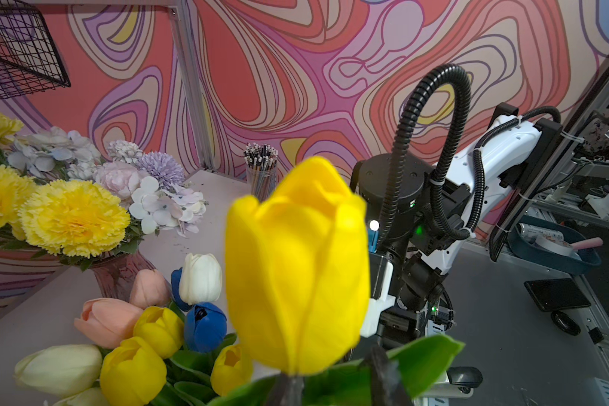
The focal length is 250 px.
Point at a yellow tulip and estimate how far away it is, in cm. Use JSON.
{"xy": [134, 370], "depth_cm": 16.6}
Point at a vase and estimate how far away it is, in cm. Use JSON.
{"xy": [116, 270], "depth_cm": 36.9}
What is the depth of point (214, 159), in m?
0.93
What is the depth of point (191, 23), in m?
0.68
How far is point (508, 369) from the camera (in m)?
0.53
